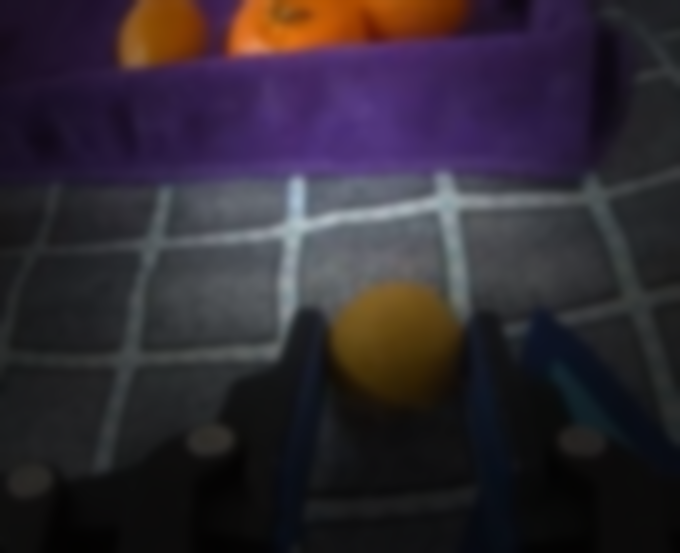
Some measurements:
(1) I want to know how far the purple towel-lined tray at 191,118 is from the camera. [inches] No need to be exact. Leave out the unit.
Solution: 6
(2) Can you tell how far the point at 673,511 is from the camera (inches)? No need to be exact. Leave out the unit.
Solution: 3
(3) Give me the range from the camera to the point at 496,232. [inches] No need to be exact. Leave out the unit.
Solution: 6
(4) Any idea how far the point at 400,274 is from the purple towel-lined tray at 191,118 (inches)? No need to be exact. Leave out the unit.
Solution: 3
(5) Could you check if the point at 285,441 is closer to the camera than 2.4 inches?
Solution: No
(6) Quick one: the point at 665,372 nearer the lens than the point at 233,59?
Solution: Yes
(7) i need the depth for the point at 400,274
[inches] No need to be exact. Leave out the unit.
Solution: 6
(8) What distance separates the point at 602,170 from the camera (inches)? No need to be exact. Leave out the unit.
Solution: 6
